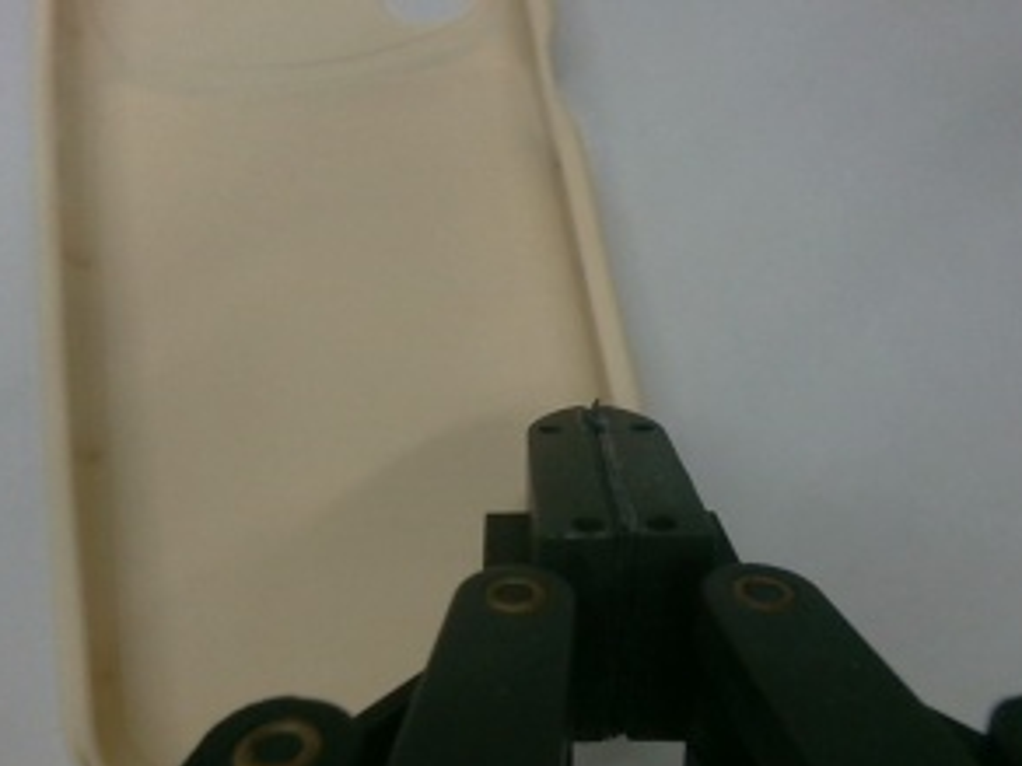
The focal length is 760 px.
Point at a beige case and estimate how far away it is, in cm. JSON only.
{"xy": [330, 313], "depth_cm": 11.7}
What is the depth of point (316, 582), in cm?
10.4
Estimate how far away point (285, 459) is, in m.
0.11
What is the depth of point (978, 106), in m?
0.14
